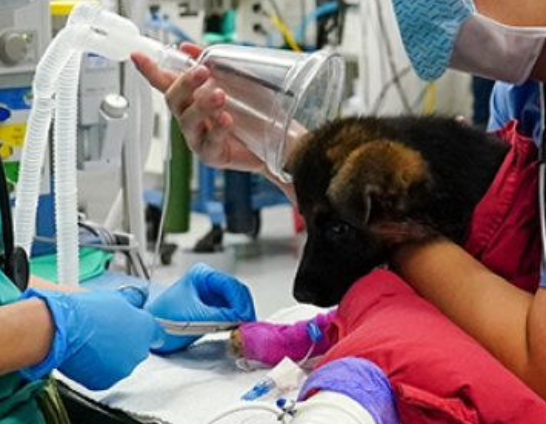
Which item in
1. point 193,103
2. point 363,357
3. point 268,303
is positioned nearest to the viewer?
point 363,357

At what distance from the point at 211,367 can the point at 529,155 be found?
464 mm

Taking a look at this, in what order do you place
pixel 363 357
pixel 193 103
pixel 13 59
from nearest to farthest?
pixel 363 357 → pixel 193 103 → pixel 13 59

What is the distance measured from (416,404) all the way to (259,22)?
498 centimetres

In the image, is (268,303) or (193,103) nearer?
(193,103)

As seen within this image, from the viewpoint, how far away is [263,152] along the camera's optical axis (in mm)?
1792

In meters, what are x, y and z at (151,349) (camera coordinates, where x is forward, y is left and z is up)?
(1.69, 0.15, -0.17)

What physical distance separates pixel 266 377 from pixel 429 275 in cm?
26

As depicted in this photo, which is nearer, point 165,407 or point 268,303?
point 165,407

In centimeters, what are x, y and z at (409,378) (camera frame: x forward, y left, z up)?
(130, -13, -16)

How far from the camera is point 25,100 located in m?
2.47

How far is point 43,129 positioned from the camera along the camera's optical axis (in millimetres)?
1845

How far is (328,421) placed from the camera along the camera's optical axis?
1.21 m

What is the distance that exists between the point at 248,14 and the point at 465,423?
4877 mm

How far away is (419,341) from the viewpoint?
1.32m

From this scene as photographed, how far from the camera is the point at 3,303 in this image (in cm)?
148

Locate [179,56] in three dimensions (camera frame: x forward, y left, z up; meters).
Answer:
(1.77, 0.12, 0.20)

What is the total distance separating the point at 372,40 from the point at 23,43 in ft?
16.1

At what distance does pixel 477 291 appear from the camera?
1413 millimetres

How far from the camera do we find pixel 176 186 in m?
5.74

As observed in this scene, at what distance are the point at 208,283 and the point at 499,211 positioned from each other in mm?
458

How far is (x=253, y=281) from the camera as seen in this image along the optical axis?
226 inches
